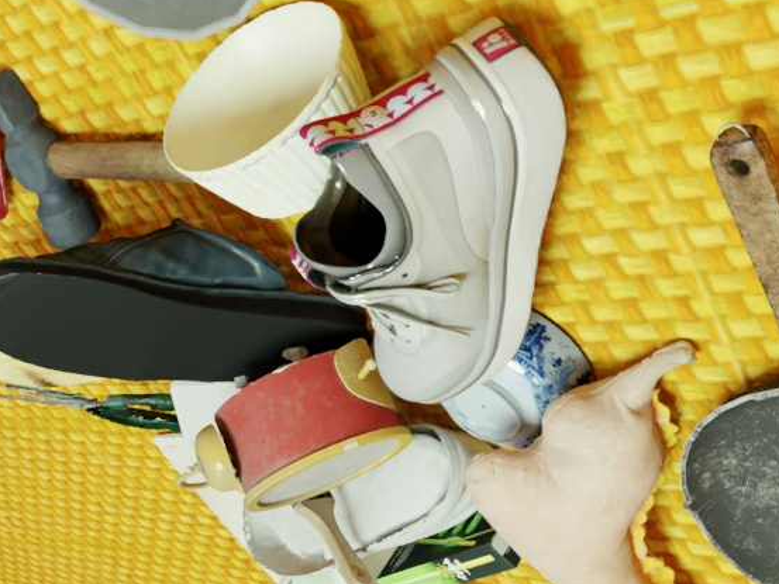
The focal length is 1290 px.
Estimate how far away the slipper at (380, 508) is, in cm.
94.6
